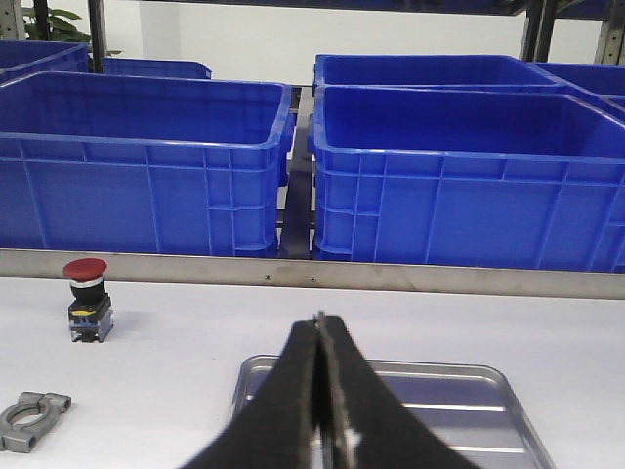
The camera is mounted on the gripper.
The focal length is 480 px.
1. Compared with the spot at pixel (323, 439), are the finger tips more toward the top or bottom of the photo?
Top.
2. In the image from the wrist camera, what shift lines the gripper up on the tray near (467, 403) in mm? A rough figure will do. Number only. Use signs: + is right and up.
130, -213
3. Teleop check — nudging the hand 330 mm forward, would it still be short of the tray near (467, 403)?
No.
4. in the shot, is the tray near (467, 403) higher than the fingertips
No.
